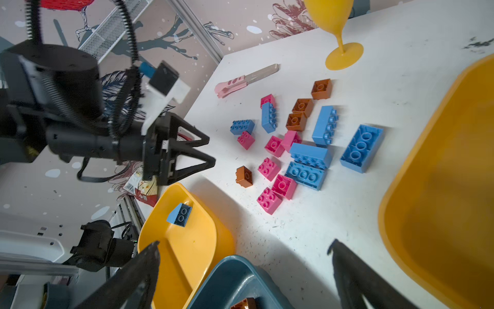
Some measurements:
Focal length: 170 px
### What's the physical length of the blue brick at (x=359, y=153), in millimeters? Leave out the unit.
69

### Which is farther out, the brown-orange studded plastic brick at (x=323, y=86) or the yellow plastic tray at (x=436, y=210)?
brown-orange studded plastic brick

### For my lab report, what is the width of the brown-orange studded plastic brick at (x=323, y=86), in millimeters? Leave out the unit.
38

